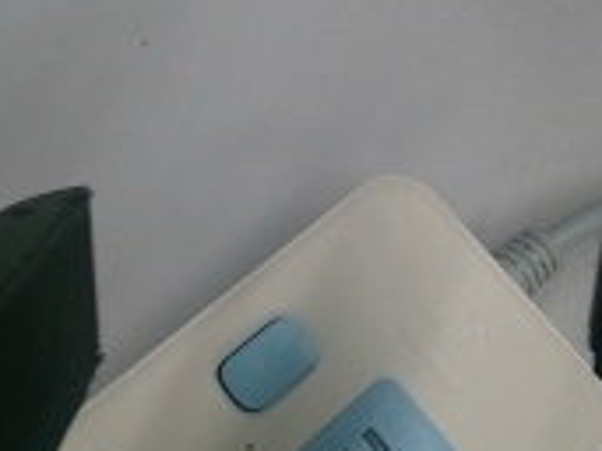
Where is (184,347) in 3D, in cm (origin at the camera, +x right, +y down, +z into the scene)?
(-2.2, 2.3, 14.5)

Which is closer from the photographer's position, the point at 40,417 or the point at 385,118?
the point at 40,417

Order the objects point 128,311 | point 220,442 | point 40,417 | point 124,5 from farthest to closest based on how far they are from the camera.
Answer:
point 124,5 → point 128,311 → point 220,442 → point 40,417

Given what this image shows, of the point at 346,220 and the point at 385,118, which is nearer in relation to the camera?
the point at 346,220

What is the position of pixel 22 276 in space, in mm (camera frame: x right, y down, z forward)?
(-28, 5, 77)

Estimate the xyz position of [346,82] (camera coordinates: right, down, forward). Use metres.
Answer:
(0.012, -0.037, 0.198)

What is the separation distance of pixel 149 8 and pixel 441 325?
0.11 m

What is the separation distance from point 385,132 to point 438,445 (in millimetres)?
82

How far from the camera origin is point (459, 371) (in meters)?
0.15

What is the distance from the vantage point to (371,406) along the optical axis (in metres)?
0.15

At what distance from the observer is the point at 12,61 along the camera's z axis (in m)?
0.19

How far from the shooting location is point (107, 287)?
0.17 metres

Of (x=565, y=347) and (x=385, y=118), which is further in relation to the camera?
(x=385, y=118)

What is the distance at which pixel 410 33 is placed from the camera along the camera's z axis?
0.671ft

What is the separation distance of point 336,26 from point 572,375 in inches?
4.14

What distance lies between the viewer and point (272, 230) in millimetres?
184

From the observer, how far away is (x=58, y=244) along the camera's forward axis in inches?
3.41

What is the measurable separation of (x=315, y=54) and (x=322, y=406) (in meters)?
0.10

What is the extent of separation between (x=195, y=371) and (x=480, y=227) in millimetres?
84

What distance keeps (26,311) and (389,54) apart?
14.5 centimetres

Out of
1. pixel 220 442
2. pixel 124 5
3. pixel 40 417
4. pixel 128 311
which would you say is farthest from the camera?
pixel 124 5

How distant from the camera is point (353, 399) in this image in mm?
147

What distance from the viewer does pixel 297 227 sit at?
18.5 centimetres
